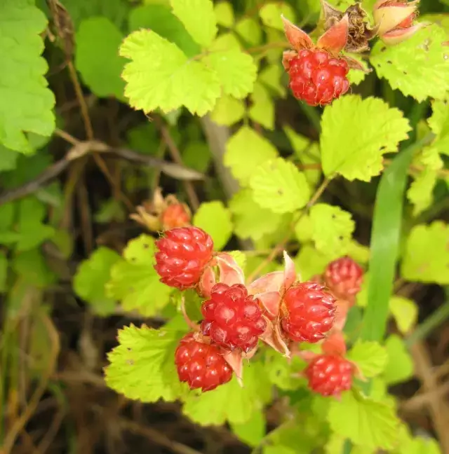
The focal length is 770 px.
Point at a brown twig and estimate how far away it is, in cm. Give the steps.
Location: (290, 231)
Edge pixels: (250, 281), (330, 178)
Span in the image = sqrt((330 - 250)^2 + (281 - 178)^2) = 130 px
True span: about 2.8 cm
Distance from the camera = focal length * true span / span in the image = 770 * 2.8 / 130 = 16.6 cm
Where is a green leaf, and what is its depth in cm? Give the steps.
Location: (386, 242)
Edge pixels: (371, 340), (403, 149)
Span in the image = sqrt((403 - 371)^2 + (340 - 149)^2) = 194 px
True span: about 4.3 cm
Distance from the camera = focal length * true span / span in the image = 770 * 4.3 / 194 = 17.1 cm
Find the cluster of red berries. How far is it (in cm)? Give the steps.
Location: (250, 314)
Edge pixels: (161, 279), (351, 365)
Span in the image = sqrt((351 - 161)^2 + (365 - 279)^2) = 209 px
True span: about 3.6 cm
Distance from the camera = focal length * true span / span in the image = 770 * 3.6 / 209 = 13.3 cm
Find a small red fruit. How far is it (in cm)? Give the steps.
Location: (233, 317)
Edge pixels: (213, 286), (252, 348)
Span in the image = sqrt((252 - 213)^2 + (348 - 286)^2) = 73 px
True span: about 1.2 cm
Distance from the camera = focal length * true span / span in the image = 770 * 1.2 / 73 = 12.7 cm
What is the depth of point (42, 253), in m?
0.21
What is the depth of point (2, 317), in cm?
22.2
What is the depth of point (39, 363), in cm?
22.5
